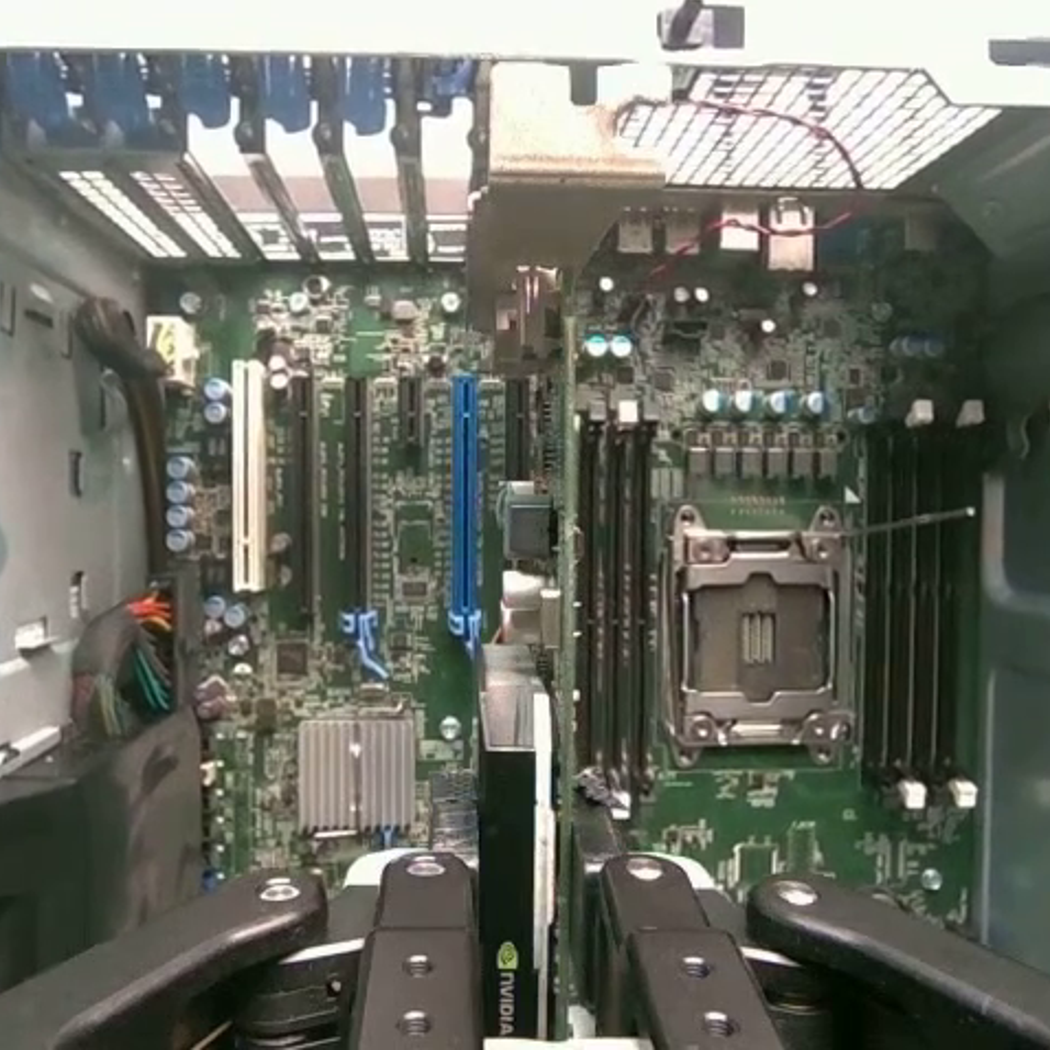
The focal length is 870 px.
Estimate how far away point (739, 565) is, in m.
0.336
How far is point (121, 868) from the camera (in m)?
0.241
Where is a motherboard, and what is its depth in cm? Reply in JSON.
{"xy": [756, 440], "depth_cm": 34.0}
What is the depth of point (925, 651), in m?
0.343
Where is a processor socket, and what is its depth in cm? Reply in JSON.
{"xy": [752, 605], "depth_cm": 34.0}
